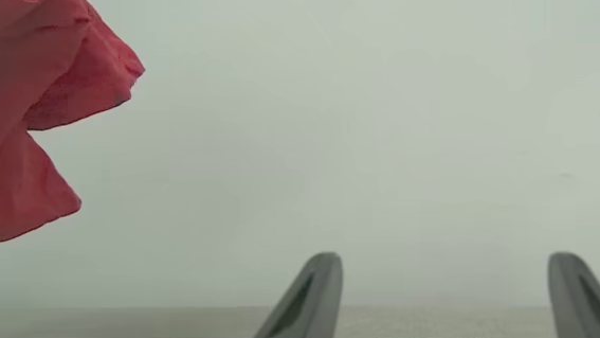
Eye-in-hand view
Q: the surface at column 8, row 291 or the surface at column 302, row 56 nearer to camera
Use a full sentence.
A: Of the surface at column 8, row 291 and the surface at column 302, row 56, nearest the camera position is the surface at column 302, row 56.
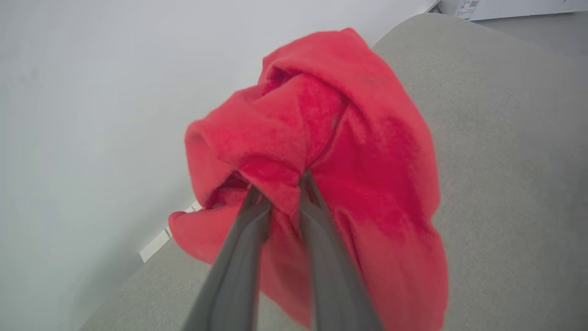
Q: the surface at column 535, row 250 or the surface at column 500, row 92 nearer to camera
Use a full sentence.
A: Of the surface at column 535, row 250 and the surface at column 500, row 92, nearest the camera position is the surface at column 535, row 250.
